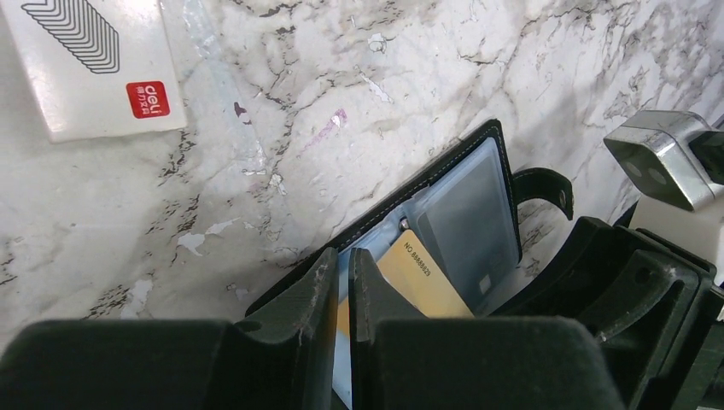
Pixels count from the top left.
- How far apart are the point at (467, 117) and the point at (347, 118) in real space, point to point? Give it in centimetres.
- 7.2cm
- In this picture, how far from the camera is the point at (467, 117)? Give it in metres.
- 0.186m
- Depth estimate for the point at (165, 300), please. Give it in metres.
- 0.122m
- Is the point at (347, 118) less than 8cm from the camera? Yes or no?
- No
